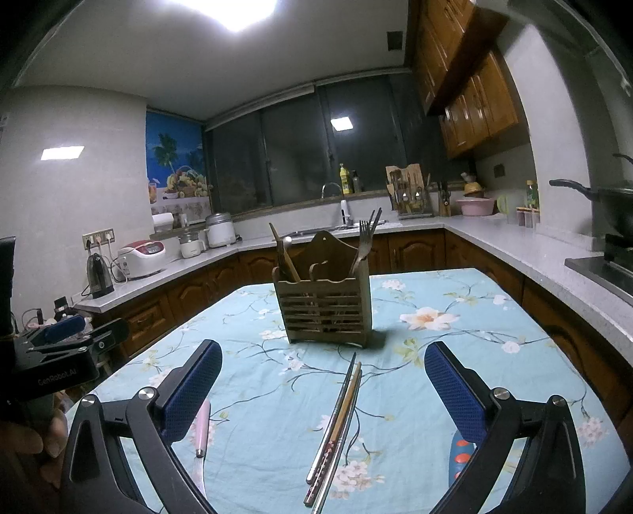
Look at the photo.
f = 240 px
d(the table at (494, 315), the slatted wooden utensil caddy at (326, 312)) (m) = 0.32
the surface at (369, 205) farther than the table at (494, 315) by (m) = 1.63
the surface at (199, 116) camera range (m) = 2.11
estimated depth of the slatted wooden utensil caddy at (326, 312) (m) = 0.40
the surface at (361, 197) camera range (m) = 2.00
